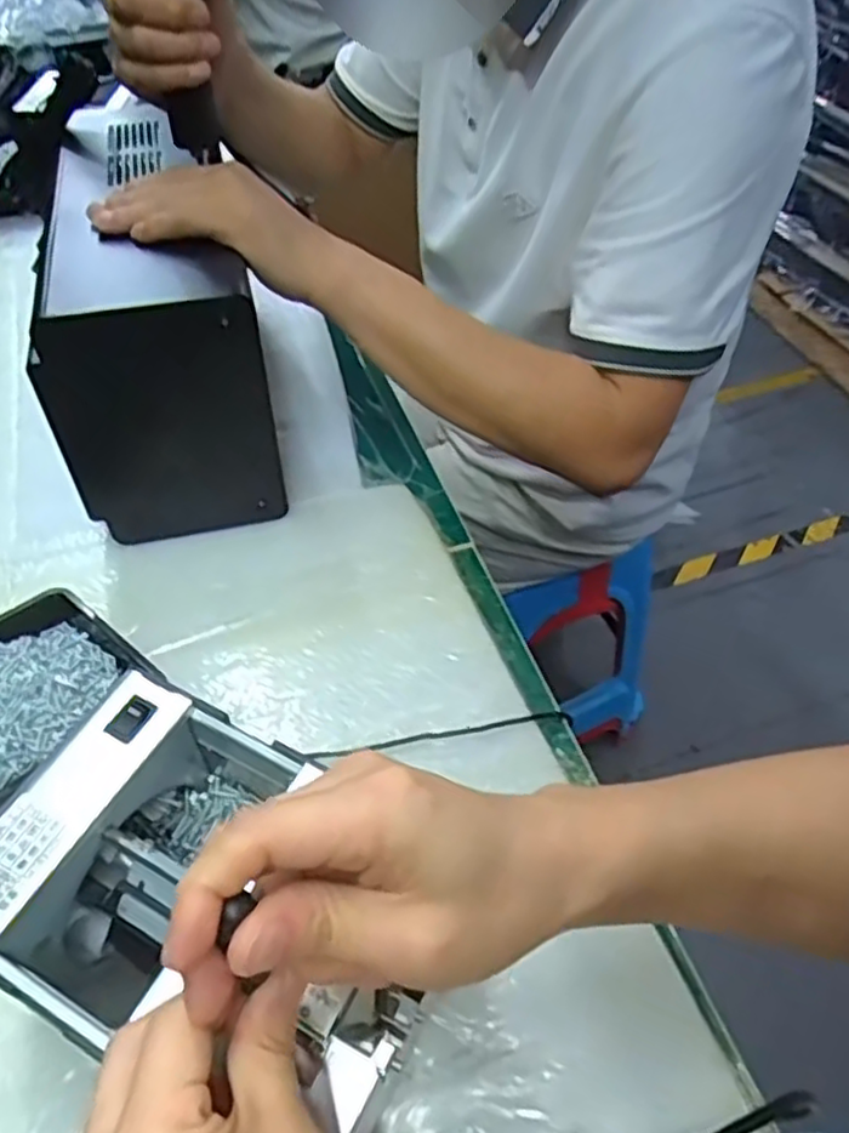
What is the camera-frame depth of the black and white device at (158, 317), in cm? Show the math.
Edge pixels: (102, 111), (175, 538)
Physical span across the line of sight ≈ 34.0 cm
Apparent span = sqrt((175 - 102)^2 + (538 - 111)^2) = 433 px
Focal length ≈ 790 px
Depth = focal length * physical span / apparent span = 790 * 34.0 / 433 = 62.0 cm
